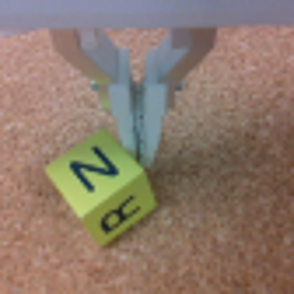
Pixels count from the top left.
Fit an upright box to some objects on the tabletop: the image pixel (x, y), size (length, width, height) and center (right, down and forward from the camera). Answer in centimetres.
yellow letter cube: [99, 180]; [4.3, 3.6, 3.7]; [-2.2, 1.7, 17.9] cm

